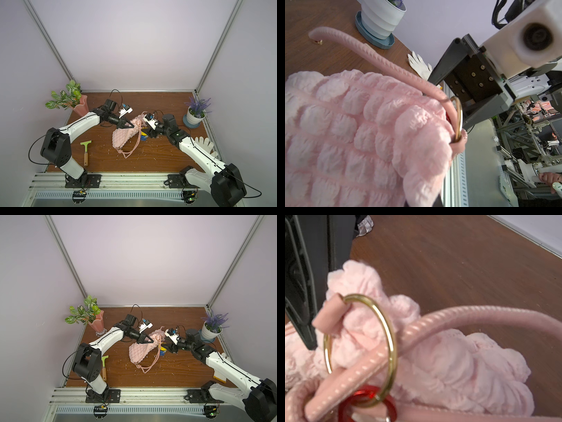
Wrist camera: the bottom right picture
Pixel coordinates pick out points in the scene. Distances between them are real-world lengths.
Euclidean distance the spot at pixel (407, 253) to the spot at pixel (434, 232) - 4 in.
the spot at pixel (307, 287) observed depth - 4 in.
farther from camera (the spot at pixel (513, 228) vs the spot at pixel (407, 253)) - The spot at pixel (513, 228).
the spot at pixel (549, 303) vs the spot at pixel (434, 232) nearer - The spot at pixel (549, 303).
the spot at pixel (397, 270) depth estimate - 19 in.
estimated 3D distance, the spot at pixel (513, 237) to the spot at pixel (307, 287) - 23 in.
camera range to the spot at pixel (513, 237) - 23 in.
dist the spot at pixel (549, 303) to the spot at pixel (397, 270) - 11 in.
